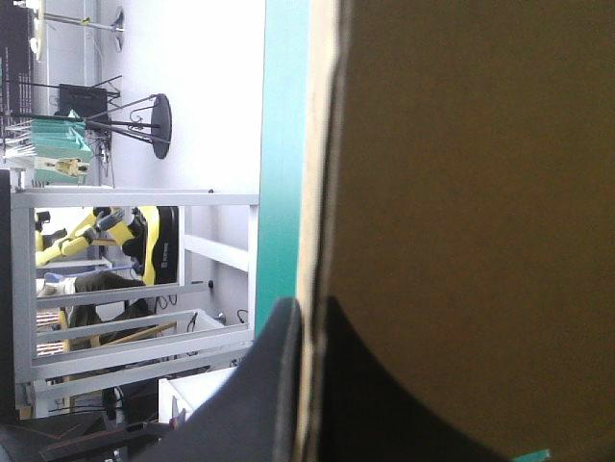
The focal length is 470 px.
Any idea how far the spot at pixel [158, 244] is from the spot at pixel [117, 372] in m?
1.27 m
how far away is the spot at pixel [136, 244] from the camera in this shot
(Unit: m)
3.33 m
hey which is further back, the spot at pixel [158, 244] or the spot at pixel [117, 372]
the spot at pixel [158, 244]
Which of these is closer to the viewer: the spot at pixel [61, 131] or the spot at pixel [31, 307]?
the spot at pixel [31, 307]
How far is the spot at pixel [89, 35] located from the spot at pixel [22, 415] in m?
4.01 m
